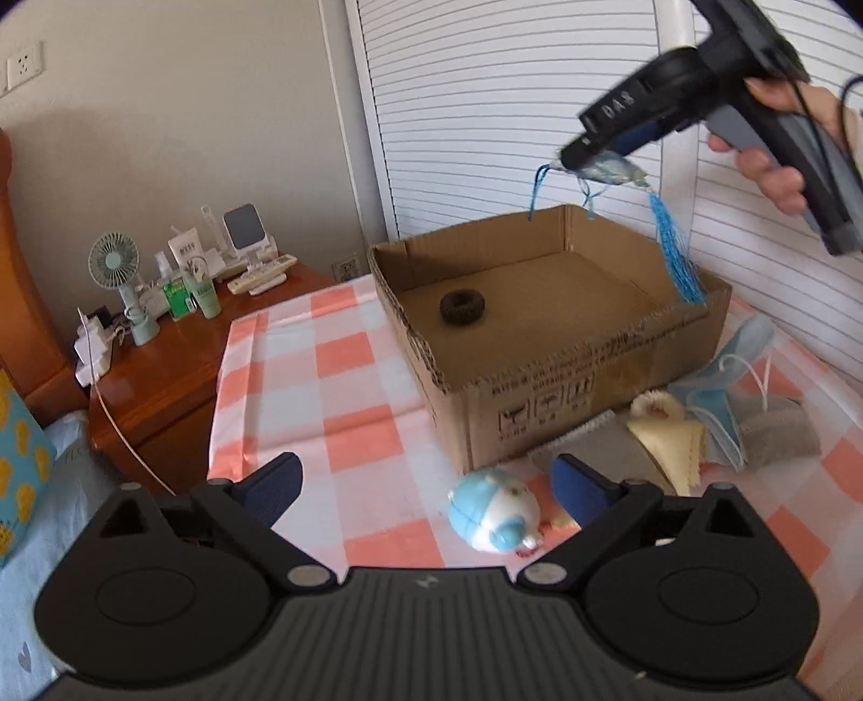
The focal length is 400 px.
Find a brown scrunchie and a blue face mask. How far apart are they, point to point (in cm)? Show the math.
Brown scrunchie: pixel (461, 306), depth ≈ 38.3 cm
Blue face mask: pixel (739, 367), depth ≈ 20.0 cm
Gap in the image plane ≈ 17.6 cm
Depth gap = 38.3 − 20.0 = 18.3 cm
Total distance = √(gap in the image plane² + depth gap²) = √(17.6² + 18.3²) = 25.4 cm
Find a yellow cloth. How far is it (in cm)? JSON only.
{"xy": [669, 437], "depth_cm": 20.0}
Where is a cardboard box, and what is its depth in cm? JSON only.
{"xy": [593, 371], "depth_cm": 23.5}
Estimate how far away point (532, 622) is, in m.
0.05
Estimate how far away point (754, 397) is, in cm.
25.3
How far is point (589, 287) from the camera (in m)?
0.39
